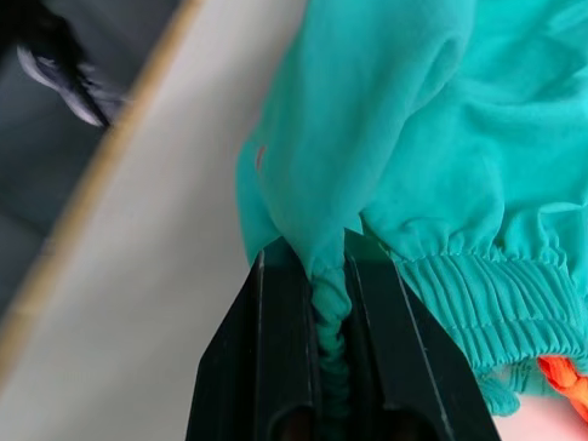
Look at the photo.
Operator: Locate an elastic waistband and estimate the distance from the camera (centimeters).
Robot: <318, 284>, 7.1 centimetres
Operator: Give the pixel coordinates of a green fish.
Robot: I can't see the green fish here.
